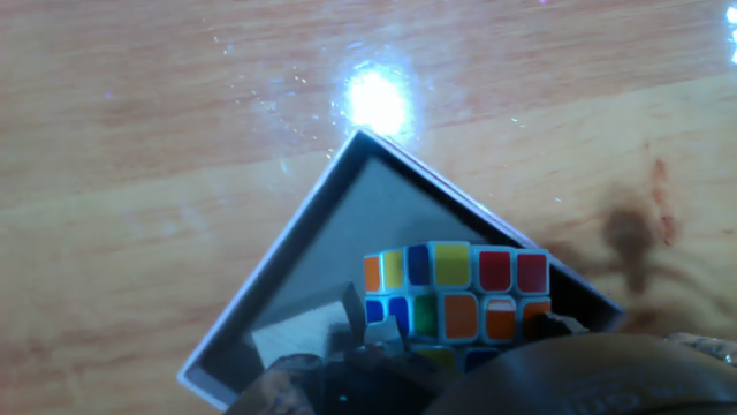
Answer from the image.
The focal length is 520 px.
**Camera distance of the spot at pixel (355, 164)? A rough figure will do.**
29 cm

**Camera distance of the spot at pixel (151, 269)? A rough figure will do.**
32 cm

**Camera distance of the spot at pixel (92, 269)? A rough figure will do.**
32 cm

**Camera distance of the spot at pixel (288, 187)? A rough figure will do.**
31 cm

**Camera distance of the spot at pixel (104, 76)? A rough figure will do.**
31 cm

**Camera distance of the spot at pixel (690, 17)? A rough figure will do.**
30 cm

